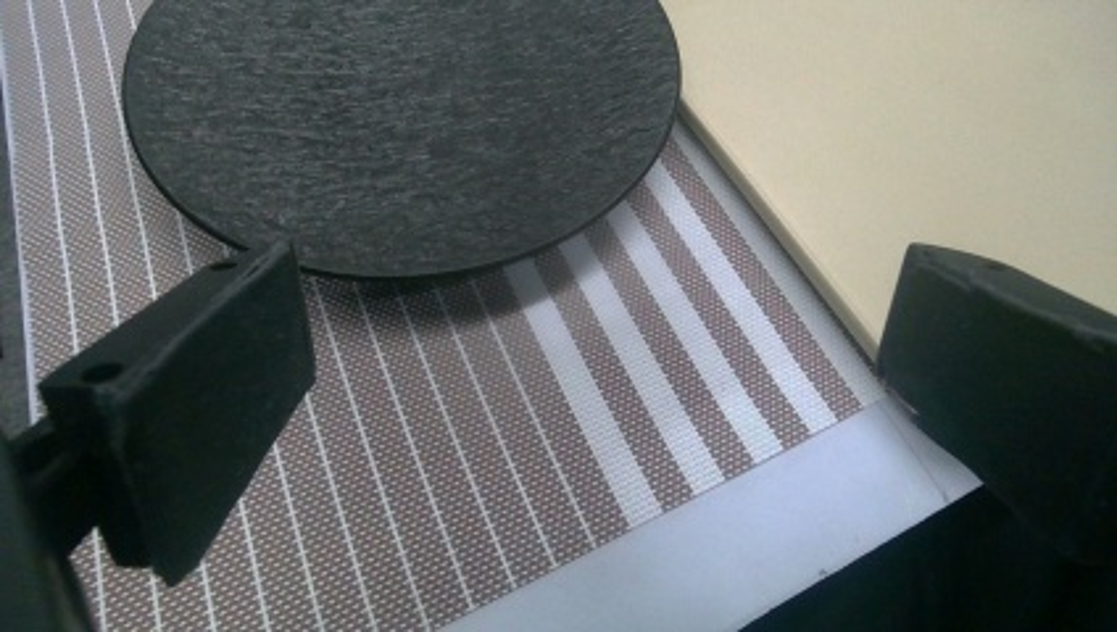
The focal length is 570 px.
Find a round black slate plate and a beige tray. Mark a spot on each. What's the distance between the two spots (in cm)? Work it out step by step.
Round black slate plate: at (412, 135), depth ≈ 22.0 cm
Beige tray: at (904, 119), depth ≈ 24.9 cm
Difference in the image plane ≈ 20.9 cm
Depth difference = 24.9 − 22.0 = 2.9 cm
Straight-line distance = √(difference in the image plane² + depth difference²) = √(20.9² + 2.9²) = 21.1 cm
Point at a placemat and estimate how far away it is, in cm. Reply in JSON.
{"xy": [551, 391], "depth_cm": 18.8}
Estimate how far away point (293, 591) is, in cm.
15.6
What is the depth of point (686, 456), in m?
0.181
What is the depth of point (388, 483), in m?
0.171
